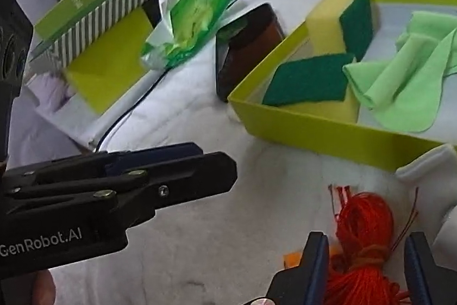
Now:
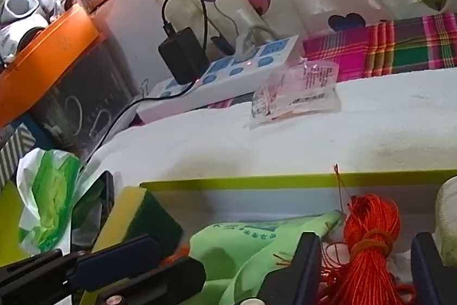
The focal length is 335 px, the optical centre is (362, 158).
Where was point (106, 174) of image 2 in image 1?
[263, 7]
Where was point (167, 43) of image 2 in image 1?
out of view
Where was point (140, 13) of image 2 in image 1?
out of view
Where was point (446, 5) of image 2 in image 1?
out of view
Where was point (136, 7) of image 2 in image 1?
out of view
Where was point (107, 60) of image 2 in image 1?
out of view
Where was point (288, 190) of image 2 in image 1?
out of view
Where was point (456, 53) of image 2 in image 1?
out of view
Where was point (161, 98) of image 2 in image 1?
out of view
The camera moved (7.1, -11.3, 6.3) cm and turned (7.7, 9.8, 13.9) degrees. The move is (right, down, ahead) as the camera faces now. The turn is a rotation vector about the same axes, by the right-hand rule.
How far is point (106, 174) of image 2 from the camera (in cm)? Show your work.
In image 1: (263, 7)
Lens distortion: too large to triangulate
Estimated depth ≈ 28.7 cm
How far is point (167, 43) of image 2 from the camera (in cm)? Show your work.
In image 1: out of view, so can't triangulate
Estimated depth ≈ 35.2 cm
